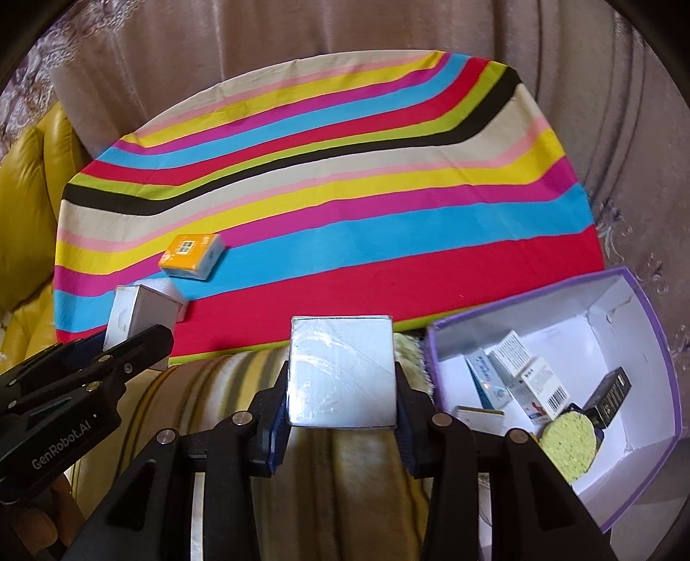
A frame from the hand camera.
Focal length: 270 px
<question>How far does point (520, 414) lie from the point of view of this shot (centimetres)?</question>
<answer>22.7 cm</answer>
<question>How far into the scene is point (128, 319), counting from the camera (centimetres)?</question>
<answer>11.4 cm</answer>
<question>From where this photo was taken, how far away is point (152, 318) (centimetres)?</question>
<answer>12.3 cm</answer>
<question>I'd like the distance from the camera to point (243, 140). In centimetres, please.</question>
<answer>47.7 cm</answer>
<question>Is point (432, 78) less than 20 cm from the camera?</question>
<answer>no</answer>
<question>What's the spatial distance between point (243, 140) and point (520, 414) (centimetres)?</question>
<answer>67.2 cm</answer>
